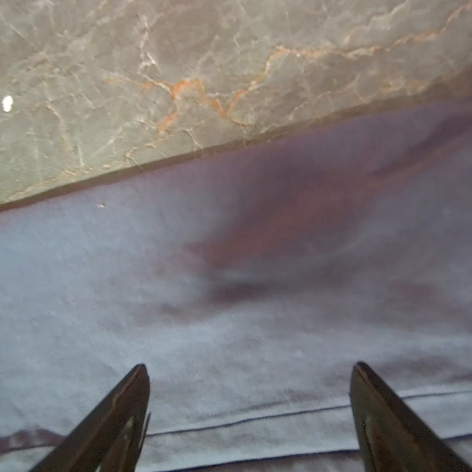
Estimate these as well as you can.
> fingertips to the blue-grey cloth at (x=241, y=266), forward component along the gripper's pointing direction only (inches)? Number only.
1.9
